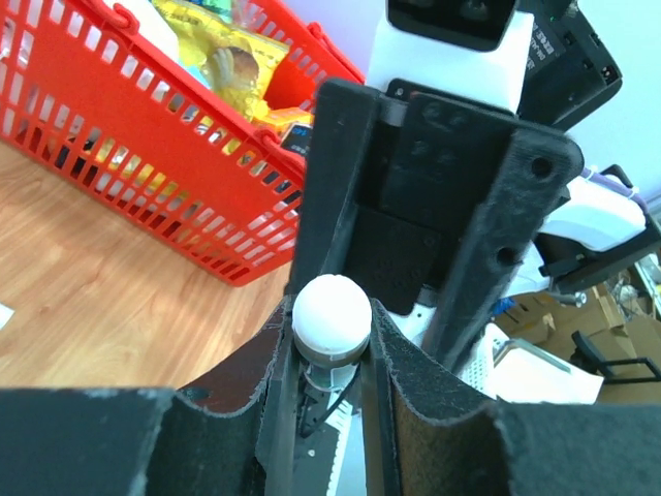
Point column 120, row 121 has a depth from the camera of 43.6 cm.
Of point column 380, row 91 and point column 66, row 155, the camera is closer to point column 380, row 91.
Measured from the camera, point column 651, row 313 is 411.0 cm away.
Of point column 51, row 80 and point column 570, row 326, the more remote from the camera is point column 570, row 326.
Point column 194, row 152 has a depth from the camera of 44.6 cm.
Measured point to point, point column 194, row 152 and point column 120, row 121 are 7.6 cm apart.
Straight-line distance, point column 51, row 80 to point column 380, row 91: 38.1 cm.
